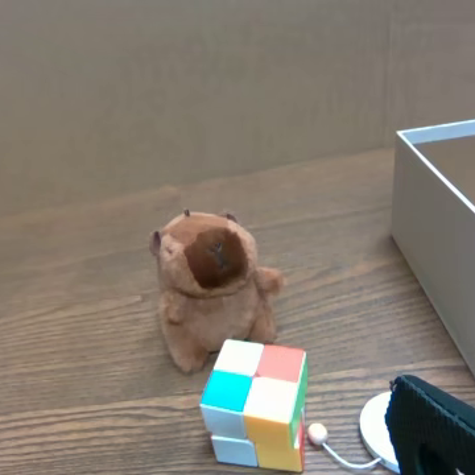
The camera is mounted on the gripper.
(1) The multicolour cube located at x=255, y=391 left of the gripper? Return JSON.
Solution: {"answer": false}
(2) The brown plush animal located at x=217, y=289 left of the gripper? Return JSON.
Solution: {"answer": false}
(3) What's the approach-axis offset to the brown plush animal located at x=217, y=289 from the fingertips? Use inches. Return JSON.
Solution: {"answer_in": 6.5}
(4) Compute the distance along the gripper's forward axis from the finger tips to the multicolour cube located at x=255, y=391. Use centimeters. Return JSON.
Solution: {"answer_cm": 10.0}
